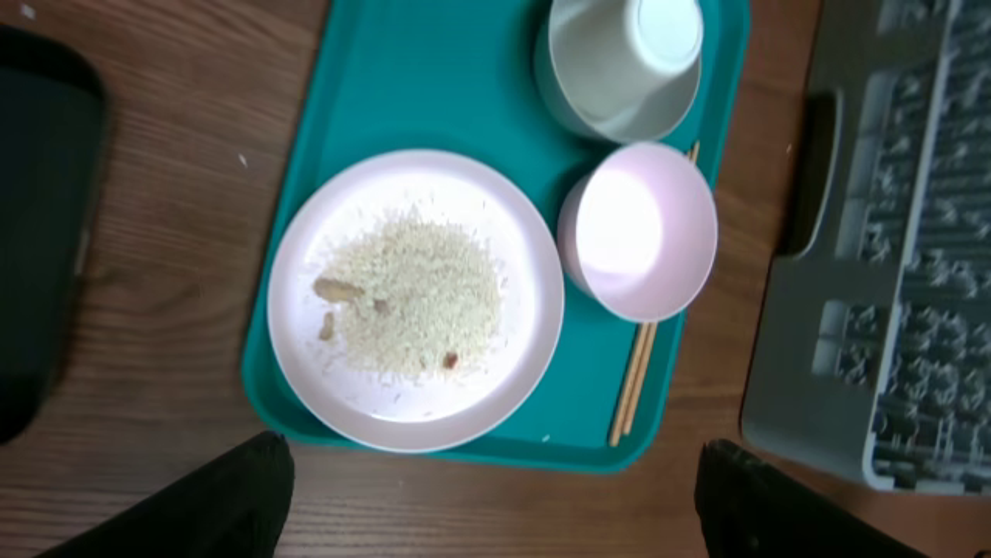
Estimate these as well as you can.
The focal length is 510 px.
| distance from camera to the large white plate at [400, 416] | 32.2 cm |
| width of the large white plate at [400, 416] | 18.4 cm |
